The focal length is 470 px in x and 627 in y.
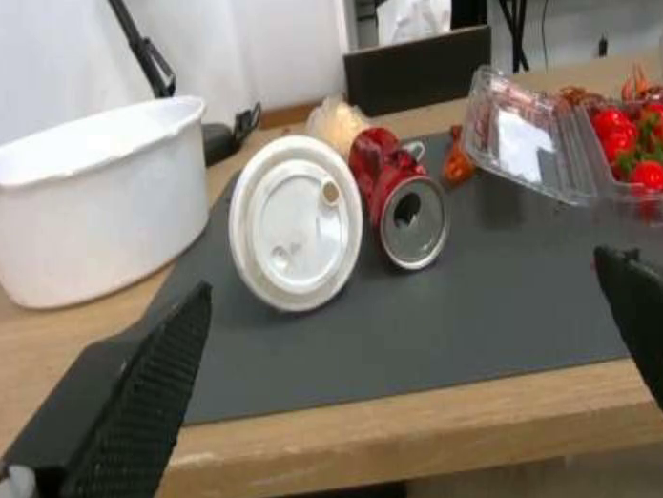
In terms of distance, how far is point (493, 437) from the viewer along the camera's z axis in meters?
0.215

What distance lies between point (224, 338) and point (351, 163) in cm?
18.0

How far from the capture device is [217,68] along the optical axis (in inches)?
32.58

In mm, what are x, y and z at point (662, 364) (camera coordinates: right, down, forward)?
(68, 18, 91)

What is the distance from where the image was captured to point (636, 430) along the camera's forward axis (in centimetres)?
20.7

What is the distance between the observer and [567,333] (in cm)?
25.2

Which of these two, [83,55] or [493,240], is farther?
[83,55]

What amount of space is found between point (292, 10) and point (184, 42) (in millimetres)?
205

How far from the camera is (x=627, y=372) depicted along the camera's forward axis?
220 millimetres

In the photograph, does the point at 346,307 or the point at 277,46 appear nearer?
the point at 346,307

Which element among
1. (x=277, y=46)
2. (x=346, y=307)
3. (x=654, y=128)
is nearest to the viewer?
(x=346, y=307)

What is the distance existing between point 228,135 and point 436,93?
1.071 ft

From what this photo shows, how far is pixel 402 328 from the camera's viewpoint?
0.287 metres

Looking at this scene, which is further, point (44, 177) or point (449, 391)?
point (44, 177)

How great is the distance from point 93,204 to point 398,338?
9.97 inches

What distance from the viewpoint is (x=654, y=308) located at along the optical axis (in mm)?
93

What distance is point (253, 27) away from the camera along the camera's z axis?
0.764 m

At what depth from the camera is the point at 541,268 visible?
0.309 m

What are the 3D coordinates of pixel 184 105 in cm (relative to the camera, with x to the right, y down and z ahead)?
(-16.0, -11.8, 51.7)

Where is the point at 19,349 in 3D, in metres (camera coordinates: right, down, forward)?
(-0.241, 0.059, 0.372)

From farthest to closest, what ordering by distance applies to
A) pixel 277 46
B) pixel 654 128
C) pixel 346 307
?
pixel 277 46 > pixel 654 128 > pixel 346 307

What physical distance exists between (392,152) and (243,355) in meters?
0.159

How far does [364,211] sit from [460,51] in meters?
0.386
